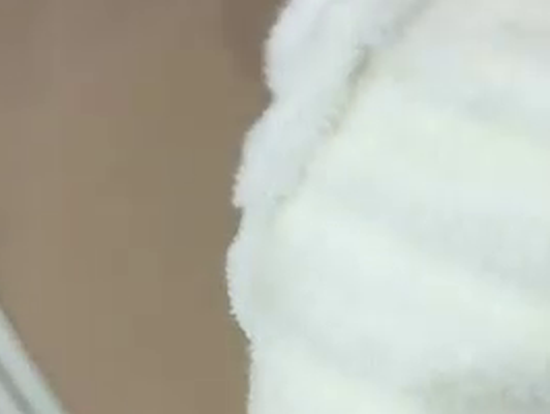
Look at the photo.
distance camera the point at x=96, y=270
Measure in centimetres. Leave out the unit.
33.0
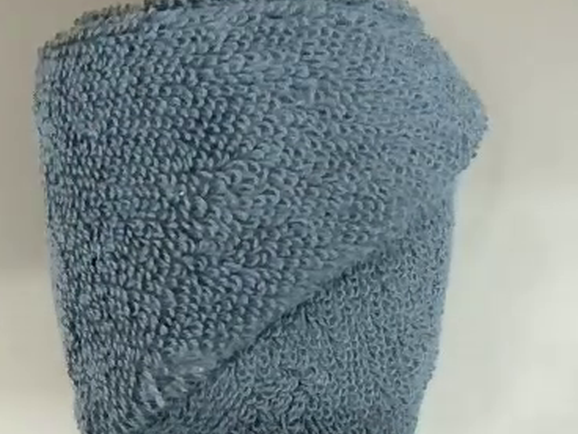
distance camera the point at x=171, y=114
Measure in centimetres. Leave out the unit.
7.9
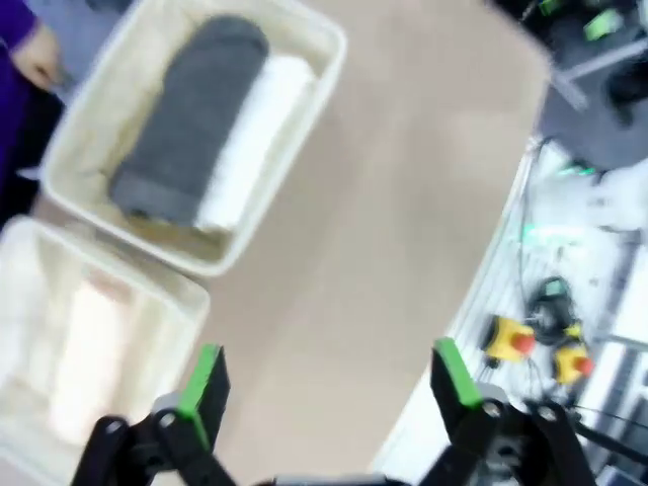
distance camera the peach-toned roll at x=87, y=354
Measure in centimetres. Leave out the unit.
33.7
